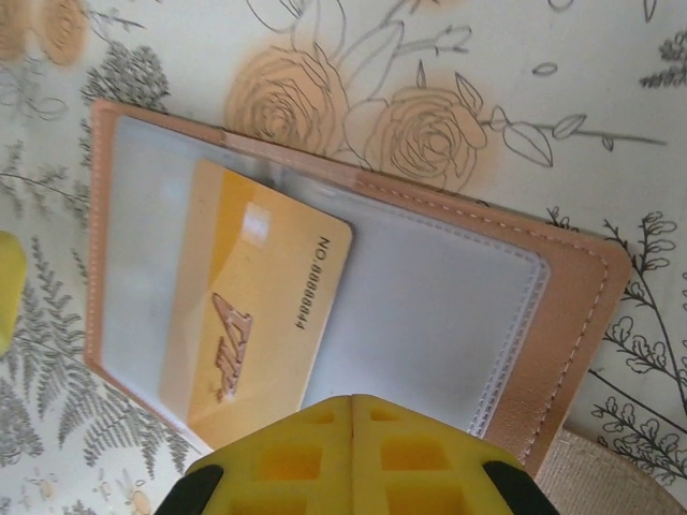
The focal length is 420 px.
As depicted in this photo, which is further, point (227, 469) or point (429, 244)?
point (429, 244)

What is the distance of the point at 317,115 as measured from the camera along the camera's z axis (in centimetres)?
10.8

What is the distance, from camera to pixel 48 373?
0.194m

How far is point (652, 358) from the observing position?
0.267 ft

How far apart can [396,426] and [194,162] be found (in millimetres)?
98

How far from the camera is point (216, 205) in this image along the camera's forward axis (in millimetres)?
126

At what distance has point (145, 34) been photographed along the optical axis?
5.23 inches

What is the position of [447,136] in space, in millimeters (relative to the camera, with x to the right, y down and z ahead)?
(22, -27, 94)

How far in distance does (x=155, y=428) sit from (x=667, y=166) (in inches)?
7.03

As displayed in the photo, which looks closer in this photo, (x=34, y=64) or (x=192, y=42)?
(x=192, y=42)

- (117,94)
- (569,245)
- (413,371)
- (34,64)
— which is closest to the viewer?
(569,245)

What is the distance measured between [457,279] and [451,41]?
0.052 m

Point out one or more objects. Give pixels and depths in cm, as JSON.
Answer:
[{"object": "card holder", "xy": [558, 311], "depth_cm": 8.8}, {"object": "golden credit card", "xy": [252, 311], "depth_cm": 12.4}]

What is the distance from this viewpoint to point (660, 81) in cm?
7.5

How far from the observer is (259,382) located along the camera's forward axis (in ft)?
0.416

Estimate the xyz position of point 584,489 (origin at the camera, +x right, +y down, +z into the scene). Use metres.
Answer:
(0.052, 0.051, 0.091)

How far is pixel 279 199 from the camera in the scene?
0.376 ft

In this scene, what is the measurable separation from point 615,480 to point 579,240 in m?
0.051
